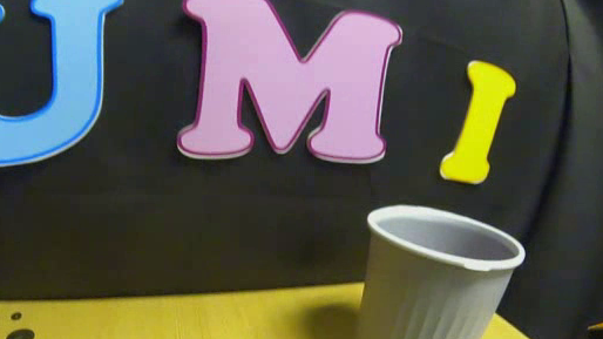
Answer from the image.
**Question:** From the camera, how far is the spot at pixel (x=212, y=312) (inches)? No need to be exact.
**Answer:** 20 in

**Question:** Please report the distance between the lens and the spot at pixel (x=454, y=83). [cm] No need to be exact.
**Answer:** 54 cm

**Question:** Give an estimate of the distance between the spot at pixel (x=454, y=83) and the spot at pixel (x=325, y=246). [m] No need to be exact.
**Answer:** 0.36 m

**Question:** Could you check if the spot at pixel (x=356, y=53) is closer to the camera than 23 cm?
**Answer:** no

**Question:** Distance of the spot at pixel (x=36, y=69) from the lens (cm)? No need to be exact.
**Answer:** 32 cm

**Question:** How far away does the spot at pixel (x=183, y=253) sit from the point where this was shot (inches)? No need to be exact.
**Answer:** 19 in

